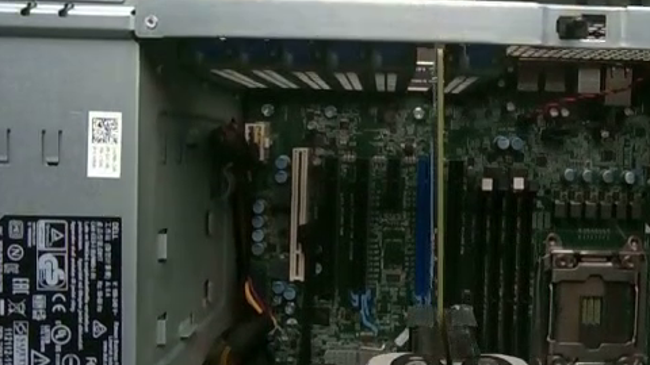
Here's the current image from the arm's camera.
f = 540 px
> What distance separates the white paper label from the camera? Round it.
I'd estimate 21 cm.
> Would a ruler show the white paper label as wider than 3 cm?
No
